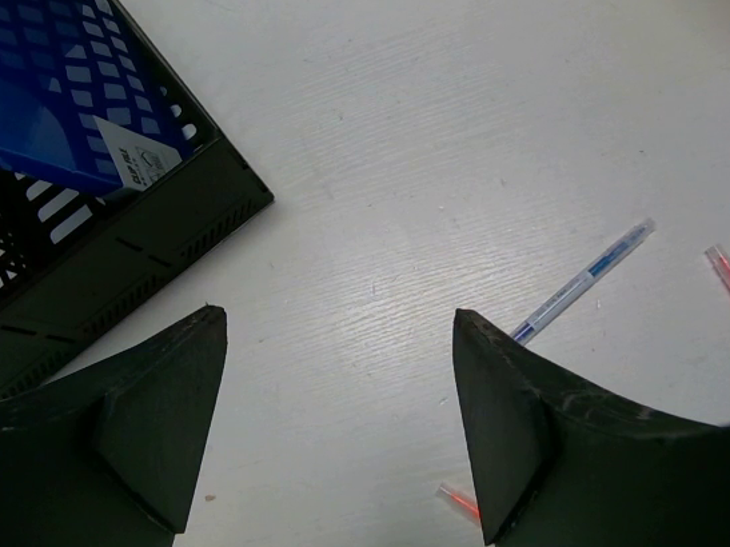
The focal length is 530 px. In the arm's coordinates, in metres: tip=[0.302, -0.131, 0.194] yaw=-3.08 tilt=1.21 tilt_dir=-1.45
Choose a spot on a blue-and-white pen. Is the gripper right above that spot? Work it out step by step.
Blue-and-white pen: pixel (581, 283)
Spot straight below the gripper: (392, 382)
Gap right in the image: about 0.118 m
Gap up in the image: about 0.058 m
Image right, in the arm's axes = (cos(yaw), sin(yaw)) = (cos(-3.08), sin(-3.08)) = (-0.998, -0.062)
Image up, in the arm's axes = (-sin(yaw), cos(yaw)) = (0.062, -0.998)
Move = gap right * image right + gap up * image up = 0.118 * (-0.998, -0.062) + 0.058 * (0.062, -0.998) = (-0.114, -0.065) m
Goal = tip + move = (0.302, -0.131) + (-0.114, -0.065) = (0.188, -0.196) m
Distance to move = sqrt((-0.114)^2 + (-0.065)^2) = 0.131 m
Lined up (within 0.02 m)? 0.131 >= 0.02, so no
